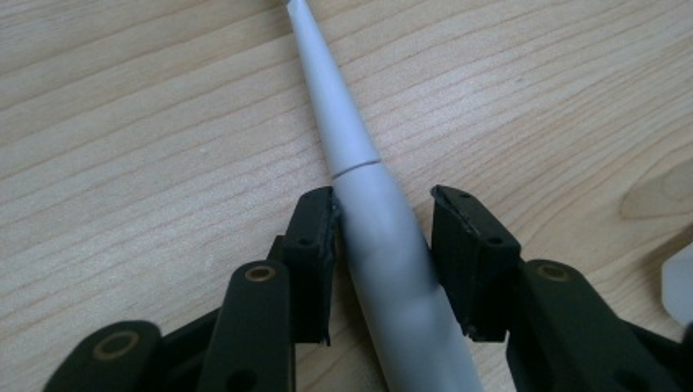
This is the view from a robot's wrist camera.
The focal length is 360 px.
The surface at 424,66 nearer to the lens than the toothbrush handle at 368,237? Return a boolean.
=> false
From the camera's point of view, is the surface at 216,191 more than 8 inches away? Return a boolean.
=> false
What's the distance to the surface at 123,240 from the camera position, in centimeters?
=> 10.8 centimeters
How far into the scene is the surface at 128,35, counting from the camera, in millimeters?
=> 116 millimeters
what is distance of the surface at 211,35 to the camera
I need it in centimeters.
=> 11.9 centimeters
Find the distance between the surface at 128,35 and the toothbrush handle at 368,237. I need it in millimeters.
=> 104 millimeters
